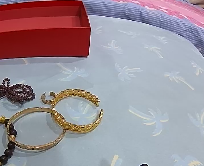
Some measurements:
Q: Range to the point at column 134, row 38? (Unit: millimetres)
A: 386 mm
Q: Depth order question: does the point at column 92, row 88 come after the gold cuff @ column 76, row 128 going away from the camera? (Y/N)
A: Y
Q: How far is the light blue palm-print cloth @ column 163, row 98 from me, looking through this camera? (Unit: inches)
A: 9.3 in
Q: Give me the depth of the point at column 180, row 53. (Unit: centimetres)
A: 37.2 cm
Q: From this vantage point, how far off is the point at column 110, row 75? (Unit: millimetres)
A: 260 mm
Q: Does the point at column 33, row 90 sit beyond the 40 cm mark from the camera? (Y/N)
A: N
